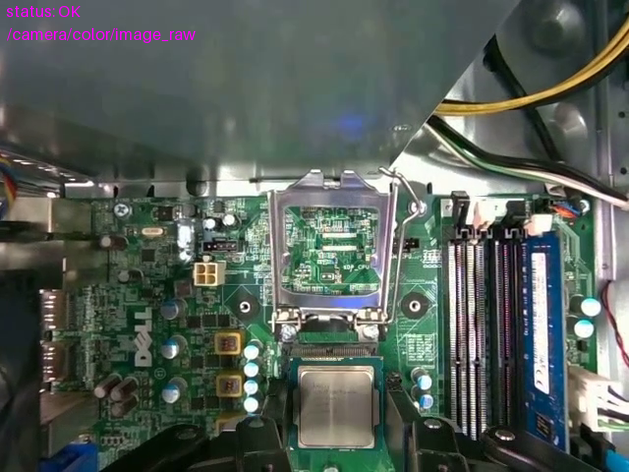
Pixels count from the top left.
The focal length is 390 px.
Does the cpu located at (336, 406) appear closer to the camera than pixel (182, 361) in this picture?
yep
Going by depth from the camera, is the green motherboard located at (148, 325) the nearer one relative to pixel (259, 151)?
nope
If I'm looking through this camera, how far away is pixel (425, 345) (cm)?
17.1
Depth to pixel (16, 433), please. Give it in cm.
12.0
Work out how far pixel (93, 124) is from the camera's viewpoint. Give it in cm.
10.2
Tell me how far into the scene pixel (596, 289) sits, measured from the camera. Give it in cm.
17.8
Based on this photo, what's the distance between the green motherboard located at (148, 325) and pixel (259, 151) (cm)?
9.8
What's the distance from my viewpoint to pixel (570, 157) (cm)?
18.1
